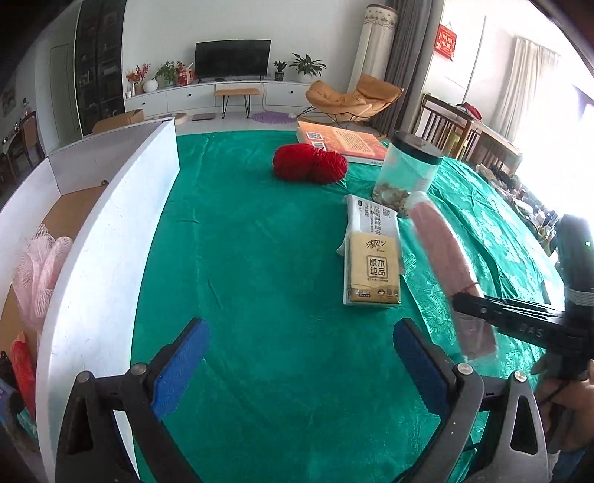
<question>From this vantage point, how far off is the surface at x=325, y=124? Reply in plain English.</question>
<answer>I'd say 202.6 cm.</answer>
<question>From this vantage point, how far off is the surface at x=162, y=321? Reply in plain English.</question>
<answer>I'd say 17.5 cm.</answer>
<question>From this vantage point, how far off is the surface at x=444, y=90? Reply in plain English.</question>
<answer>I'd say 168.5 cm.</answer>
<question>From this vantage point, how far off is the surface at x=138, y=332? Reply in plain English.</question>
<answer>I'd say 16.2 cm.</answer>
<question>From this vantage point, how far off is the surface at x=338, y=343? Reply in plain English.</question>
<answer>I'd say 19.0 cm.</answer>
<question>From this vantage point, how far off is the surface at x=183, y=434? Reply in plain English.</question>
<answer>I'd say 11.6 cm.</answer>
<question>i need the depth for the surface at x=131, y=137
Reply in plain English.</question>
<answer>Around 25.0 cm.</answer>
